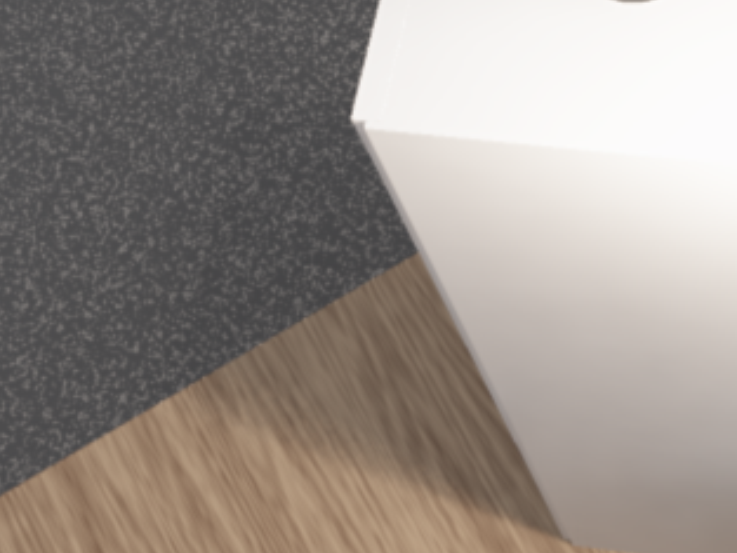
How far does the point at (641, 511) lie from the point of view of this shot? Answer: 150 cm
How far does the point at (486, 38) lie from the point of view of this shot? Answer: 108 cm
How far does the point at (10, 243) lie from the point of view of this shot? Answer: 254 cm
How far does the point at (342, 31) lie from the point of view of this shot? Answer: 256 cm
